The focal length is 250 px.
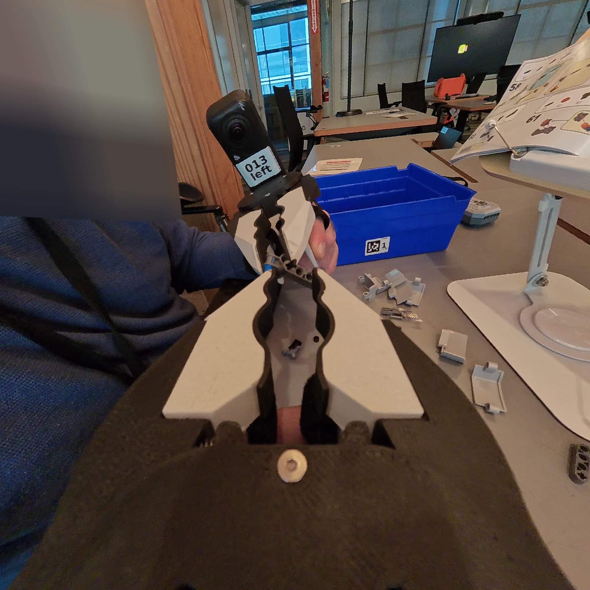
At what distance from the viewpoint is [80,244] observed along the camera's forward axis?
0.242 meters

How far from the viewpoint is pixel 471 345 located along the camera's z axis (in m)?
0.286

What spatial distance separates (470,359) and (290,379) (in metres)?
0.199

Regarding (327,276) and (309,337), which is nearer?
(327,276)

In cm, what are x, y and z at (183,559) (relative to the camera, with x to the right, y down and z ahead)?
(-1.7, 4.1, 3.8)

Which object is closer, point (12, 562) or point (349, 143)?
point (12, 562)

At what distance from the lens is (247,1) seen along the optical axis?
4361 mm

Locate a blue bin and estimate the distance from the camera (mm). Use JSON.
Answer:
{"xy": [399, 223], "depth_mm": 391}

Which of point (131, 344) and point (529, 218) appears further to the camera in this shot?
point (529, 218)

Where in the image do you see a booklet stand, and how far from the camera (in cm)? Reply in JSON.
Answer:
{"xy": [478, 303], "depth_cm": 32.9}

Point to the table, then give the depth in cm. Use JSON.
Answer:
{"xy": [447, 265], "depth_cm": 40.8}

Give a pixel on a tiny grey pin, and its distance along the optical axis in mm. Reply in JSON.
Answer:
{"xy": [291, 351], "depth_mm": 296}

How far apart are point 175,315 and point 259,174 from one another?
220mm

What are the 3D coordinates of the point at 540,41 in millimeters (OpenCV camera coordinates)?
(4444, -4589, 4489)

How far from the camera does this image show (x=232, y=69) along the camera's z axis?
3948 millimetres

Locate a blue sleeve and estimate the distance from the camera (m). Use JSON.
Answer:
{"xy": [212, 259], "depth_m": 0.414}

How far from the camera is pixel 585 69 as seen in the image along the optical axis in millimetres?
222

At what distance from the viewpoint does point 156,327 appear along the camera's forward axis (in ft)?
1.019

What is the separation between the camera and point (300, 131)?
2.115 metres

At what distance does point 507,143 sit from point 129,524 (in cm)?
37.7

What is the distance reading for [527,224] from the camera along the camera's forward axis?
47.8cm

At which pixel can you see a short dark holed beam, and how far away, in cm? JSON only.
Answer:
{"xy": [298, 273], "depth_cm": 15.9}

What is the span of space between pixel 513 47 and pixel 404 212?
7.244 m
